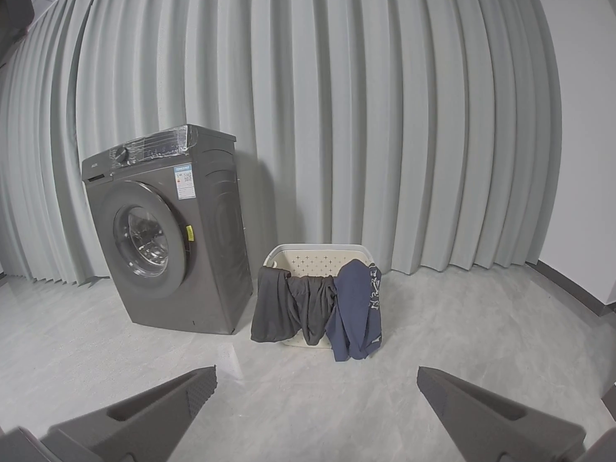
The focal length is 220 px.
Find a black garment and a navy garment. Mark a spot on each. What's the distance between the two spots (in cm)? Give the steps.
Black garment: pixel (290, 304), depth: about 69.1 cm
Navy garment: pixel (354, 324), depth: about 68.2 cm
Difference across the image: about 21.6 cm
Depth difference = 69.1 - 68.2 = 0.9 cm
Total distance = sqrt(difference across the image^2 + depth difference^2) = sqrt(21.6^2 + 0.9^2) = 21.6 cm
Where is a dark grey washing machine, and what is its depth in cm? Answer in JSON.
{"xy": [163, 193], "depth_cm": 63.0}
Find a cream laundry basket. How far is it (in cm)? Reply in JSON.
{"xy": [304, 259], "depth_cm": 93.2}
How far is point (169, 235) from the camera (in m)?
0.655
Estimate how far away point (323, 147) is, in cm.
103.6
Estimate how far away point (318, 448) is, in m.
0.478
